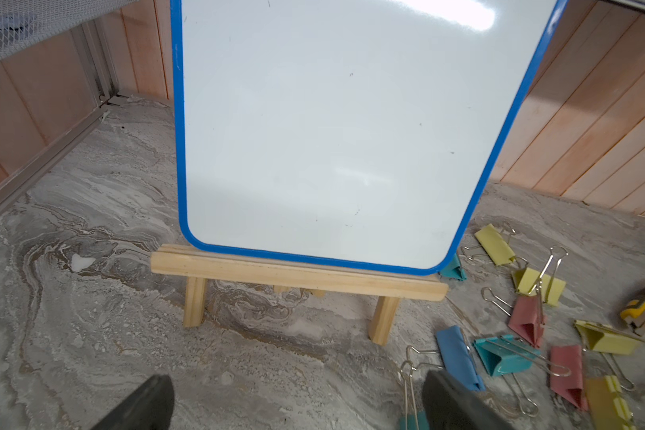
Looking down the gripper's axis, the fingertips are behind the wooden easel at pixel 179,260 by 93 mm.
Looking down the gripper's axis, the fingertips are behind the blue clip at pixel 501,352 by 122 mm.
Looking down the gripper's axis, the fingertips are behind the whiteboard at pixel 351,95 by 115 mm.
In the left-right direction, the blue clip at pixel 501,352 is displaced from the claw by 202 mm right.
To face the whiteboard at pixel 351,95 head-on, the hand should translate 32 mm right and 83 mm up.
